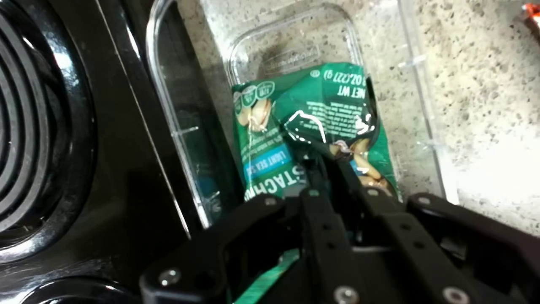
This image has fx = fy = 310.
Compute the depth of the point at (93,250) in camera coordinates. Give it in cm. 23.0
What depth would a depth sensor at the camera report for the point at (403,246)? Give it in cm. 9.0
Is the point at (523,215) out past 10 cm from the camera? yes
